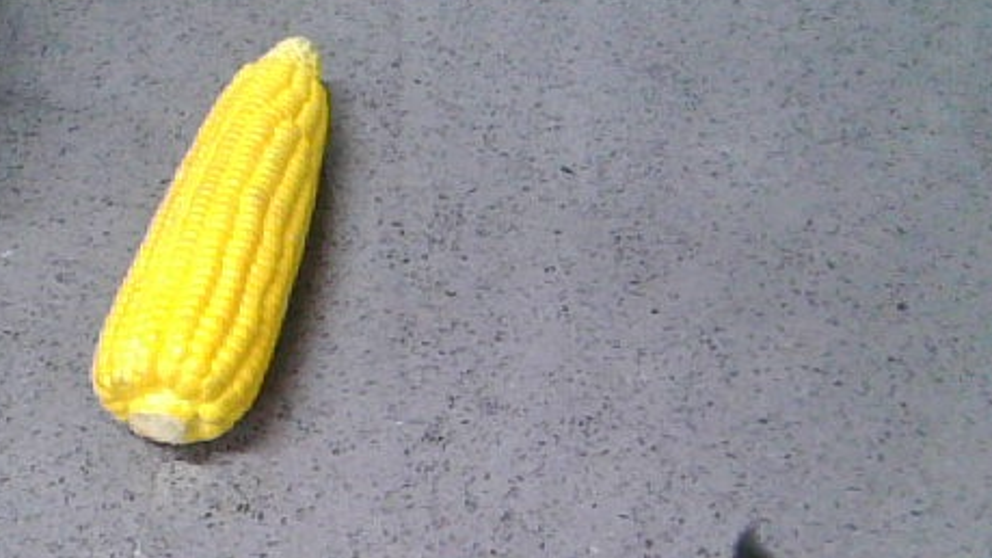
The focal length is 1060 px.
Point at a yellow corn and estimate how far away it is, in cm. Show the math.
Location: (189, 334)
Endpoints: (158, 211), (296, 266)
Size in the image = sqrt((296 - 158)**2 + (266 - 211)**2) = 149 px
Actual size ~ 4.7 cm
Depth = focal length * actual size / size in the image = 1060 * 4.7 / 149 = 33.4 cm
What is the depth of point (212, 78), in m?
0.450
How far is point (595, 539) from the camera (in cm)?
31.5
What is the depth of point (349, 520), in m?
0.320
